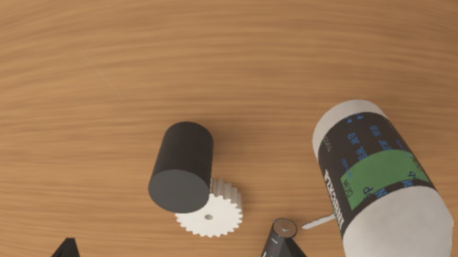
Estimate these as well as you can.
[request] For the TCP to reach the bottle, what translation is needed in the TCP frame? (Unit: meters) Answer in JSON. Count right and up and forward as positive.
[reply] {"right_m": 0.081, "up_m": 0.014, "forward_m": -0.004}
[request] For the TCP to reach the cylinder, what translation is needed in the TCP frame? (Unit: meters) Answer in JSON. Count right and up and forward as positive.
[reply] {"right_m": 0.002, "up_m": 0.005, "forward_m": 0.051}
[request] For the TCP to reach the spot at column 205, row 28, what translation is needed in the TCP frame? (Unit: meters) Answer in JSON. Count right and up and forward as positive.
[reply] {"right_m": 0.014, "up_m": 0.071, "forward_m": 0.082}
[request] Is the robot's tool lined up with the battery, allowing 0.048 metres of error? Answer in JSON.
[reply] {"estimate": false}
